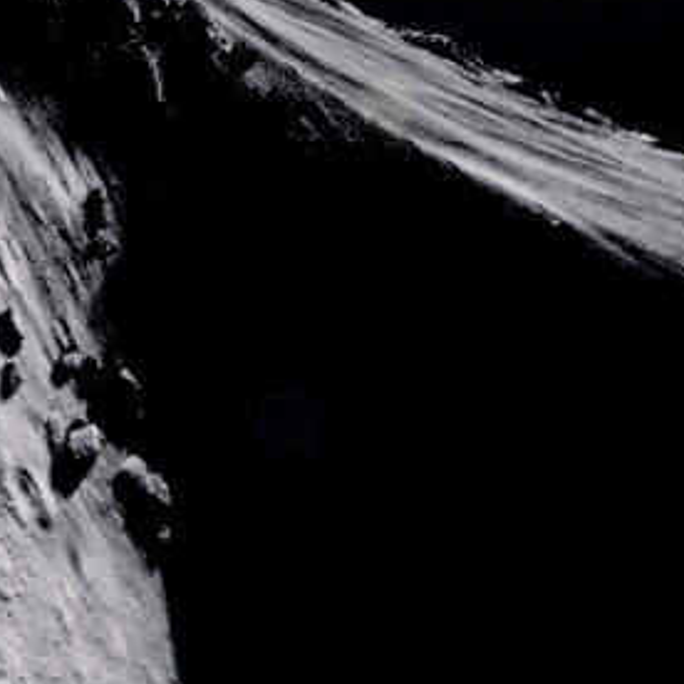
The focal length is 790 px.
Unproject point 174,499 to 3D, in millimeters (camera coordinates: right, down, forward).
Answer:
(-3362, 3002, 16575)

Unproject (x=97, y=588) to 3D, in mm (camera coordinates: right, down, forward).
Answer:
(-3928, 3827, 13457)

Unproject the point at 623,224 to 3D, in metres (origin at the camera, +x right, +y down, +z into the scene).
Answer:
(23.97, -10.51, 66.53)

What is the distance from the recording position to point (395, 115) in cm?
7383

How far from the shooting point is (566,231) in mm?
47987

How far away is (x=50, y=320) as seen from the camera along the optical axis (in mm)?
15097

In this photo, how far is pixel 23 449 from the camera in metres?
12.8

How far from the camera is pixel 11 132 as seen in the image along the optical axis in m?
15.8

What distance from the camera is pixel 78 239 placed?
16938mm

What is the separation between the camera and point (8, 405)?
1283cm

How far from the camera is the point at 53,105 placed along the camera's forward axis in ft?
59.3

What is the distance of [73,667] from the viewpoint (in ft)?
39.7
